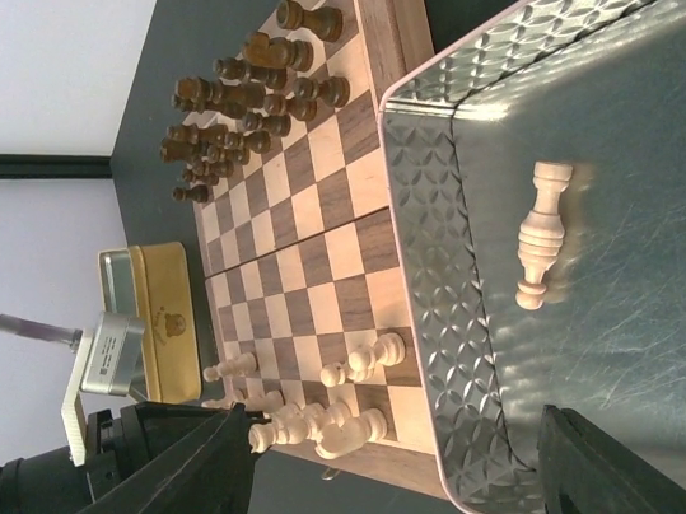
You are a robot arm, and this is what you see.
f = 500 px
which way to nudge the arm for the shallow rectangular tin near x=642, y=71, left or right right
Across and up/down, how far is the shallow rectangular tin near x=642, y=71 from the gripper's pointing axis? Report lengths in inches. right: 3.3 in, up: 2.2 in
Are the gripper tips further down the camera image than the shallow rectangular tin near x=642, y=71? yes
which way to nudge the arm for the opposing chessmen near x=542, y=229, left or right right
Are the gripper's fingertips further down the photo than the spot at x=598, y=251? yes
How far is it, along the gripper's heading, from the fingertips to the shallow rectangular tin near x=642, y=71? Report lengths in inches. about 4.3 in
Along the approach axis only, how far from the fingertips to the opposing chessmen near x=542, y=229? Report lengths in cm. about 10.4 cm
